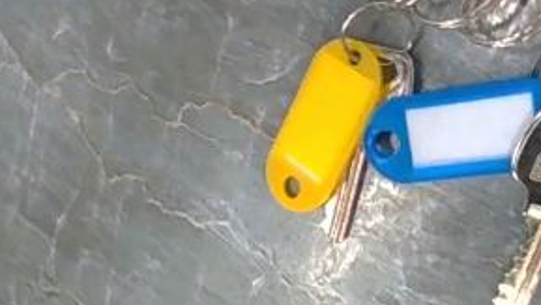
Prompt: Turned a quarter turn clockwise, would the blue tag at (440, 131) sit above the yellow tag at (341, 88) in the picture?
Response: No

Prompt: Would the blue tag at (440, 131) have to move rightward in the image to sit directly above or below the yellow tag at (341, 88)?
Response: No

